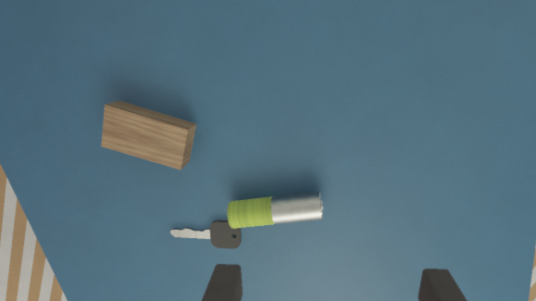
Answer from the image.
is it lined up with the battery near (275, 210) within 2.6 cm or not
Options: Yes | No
No

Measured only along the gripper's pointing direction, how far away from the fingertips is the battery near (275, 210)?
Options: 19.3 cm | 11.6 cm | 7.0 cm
11.6 cm

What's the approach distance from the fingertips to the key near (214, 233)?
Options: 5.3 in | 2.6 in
5.3 in

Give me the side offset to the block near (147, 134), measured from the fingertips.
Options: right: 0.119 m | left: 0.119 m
left: 0.119 m

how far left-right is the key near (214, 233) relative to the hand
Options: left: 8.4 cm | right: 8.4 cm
left: 8.4 cm

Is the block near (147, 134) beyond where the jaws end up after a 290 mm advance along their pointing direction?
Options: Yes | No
No

